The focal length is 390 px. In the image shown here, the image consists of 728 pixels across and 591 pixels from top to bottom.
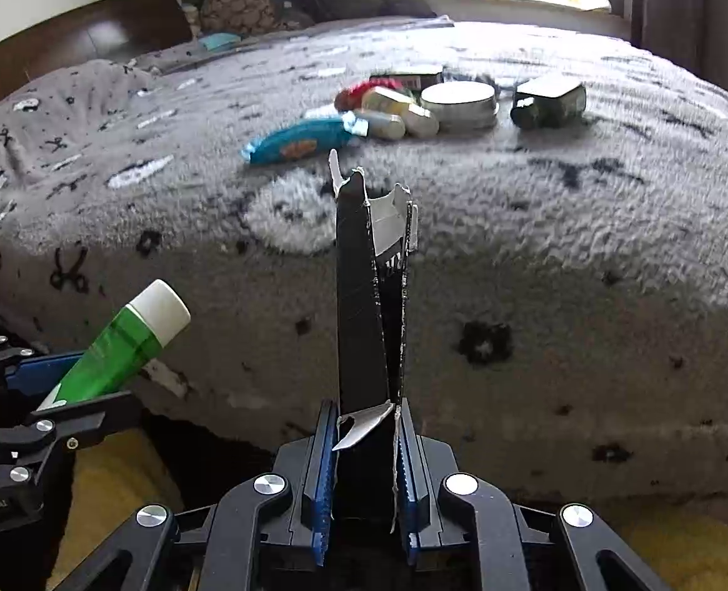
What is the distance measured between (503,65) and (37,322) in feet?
2.413

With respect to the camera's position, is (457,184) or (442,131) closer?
(457,184)

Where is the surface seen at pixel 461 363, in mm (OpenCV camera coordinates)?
(51, 35, 193)

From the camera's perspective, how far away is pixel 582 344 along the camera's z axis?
6.62 inches

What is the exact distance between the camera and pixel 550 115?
26.5cm

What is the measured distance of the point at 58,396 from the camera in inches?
5.08

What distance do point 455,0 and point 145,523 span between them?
194.9 centimetres

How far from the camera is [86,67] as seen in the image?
76.3 centimetres

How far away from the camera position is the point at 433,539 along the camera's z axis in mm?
61

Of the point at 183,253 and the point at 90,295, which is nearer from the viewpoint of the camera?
the point at 183,253

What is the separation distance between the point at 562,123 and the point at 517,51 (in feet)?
1.423

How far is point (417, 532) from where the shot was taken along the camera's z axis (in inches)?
2.53

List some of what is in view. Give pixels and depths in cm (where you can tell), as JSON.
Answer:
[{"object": "torn black carton", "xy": [370, 307], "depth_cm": 11.0}, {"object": "wooden headboard", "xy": [47, 57]}]

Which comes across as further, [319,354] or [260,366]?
[260,366]

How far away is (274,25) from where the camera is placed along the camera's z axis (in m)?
1.457

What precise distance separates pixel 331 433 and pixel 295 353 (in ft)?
0.435

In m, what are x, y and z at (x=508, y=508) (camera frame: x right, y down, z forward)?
(0.029, 0.042, 0.064)

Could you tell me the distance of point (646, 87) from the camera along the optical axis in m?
0.404
